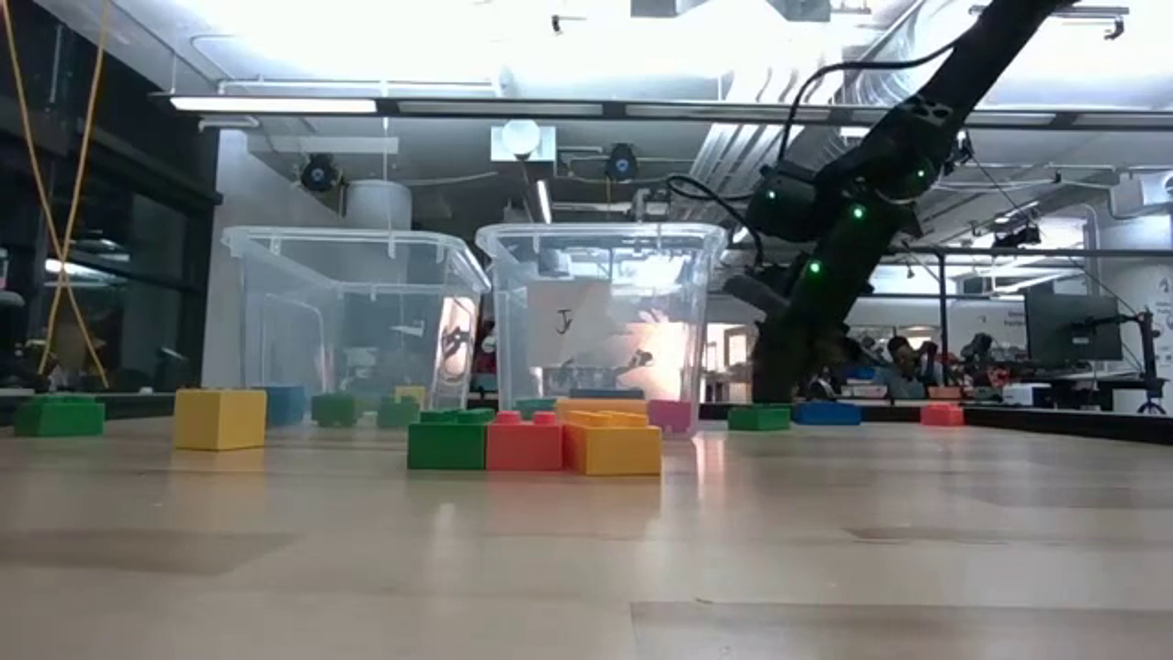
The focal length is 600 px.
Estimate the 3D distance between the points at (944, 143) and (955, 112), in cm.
2.6
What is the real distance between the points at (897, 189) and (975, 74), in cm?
10.3
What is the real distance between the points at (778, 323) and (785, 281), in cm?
7.5
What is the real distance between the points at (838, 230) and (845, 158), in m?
0.062
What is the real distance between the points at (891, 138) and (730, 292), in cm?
18.6
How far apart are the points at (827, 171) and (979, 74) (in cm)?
13.2
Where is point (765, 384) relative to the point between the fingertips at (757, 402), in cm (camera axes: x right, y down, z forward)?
0.3, -1.9, -1.2
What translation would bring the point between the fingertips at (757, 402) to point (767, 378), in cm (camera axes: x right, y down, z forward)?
0.5, -2.4, -1.4
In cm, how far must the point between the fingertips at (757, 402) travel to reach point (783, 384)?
3.1
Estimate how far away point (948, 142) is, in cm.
51.7
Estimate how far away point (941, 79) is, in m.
0.503
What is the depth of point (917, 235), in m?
0.530
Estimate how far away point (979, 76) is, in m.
0.486
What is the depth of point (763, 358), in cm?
57.1
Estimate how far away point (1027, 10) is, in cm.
46.9
